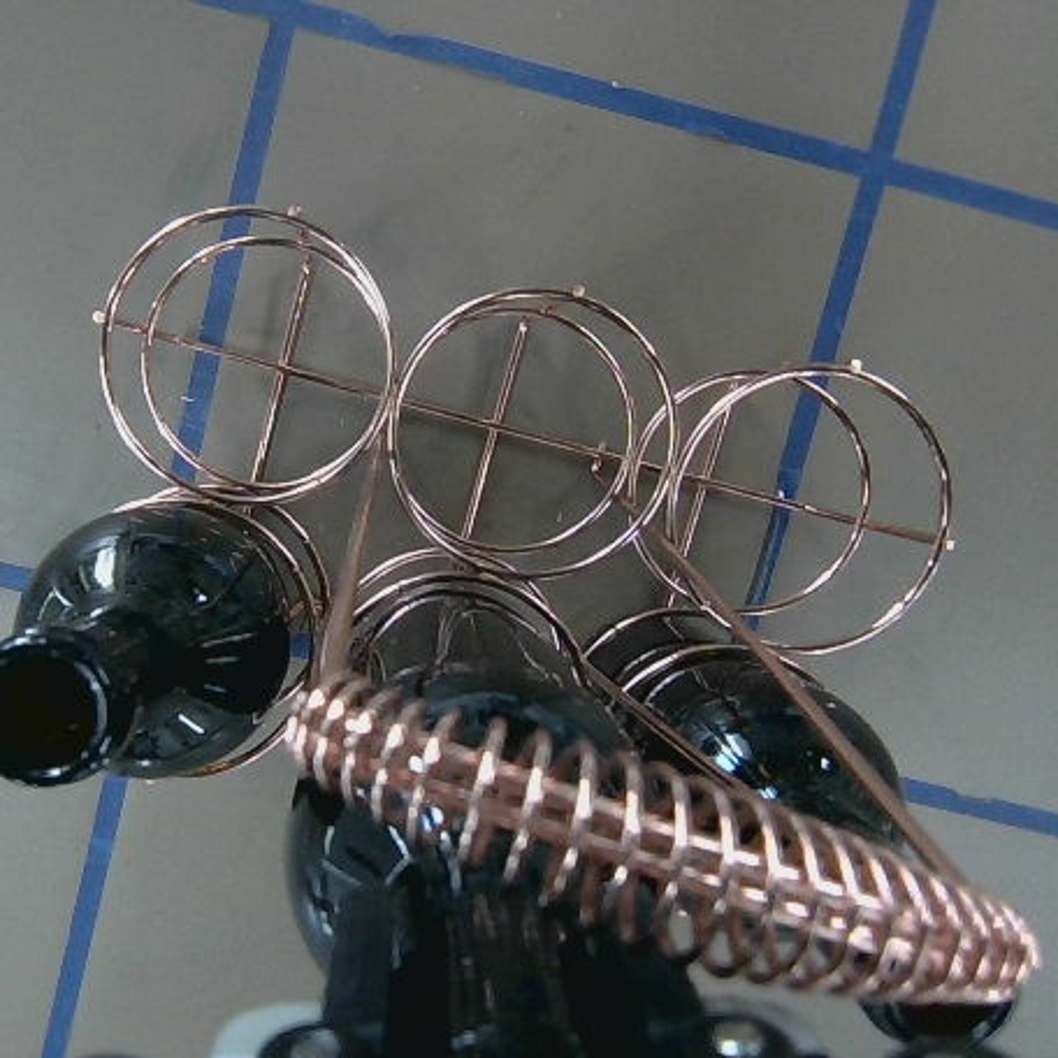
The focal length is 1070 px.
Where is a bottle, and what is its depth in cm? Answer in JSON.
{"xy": [142, 667], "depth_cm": 20.2}
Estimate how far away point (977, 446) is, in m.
0.432
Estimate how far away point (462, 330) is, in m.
0.423
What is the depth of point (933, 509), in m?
0.435
